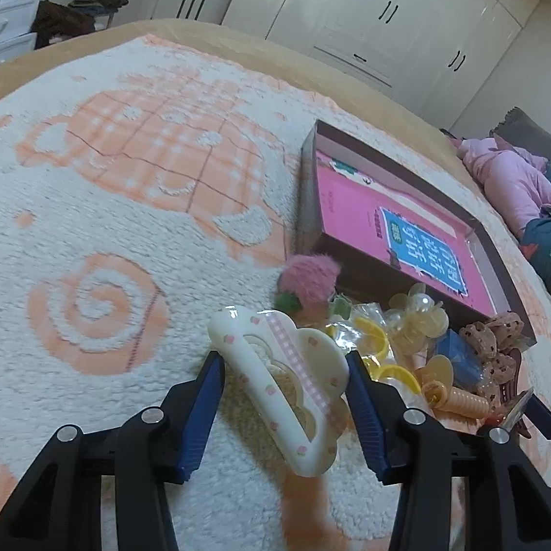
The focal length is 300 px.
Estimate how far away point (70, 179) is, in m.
0.158
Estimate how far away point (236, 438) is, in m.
0.116
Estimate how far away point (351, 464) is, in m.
0.128
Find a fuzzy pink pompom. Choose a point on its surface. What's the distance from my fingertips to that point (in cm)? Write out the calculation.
Where the fingertips would meet: pixel (281, 365), depth ~ 13.1 cm
Fuzzy pink pompom: pixel (310, 277), depth ~ 16.0 cm
Forward = object depth - fingertip depth = 16.0 - 13.1 = 2.9 cm
Right of the fingertips ~ 1.6 cm
Down from the fingertips ~ -4.0 cm
Total distance = sqrt(forward**2 + right**2 + down**2) = sqrt(2.9**2 + 1.6**2 + (-4.0)**2) = 5.2 cm
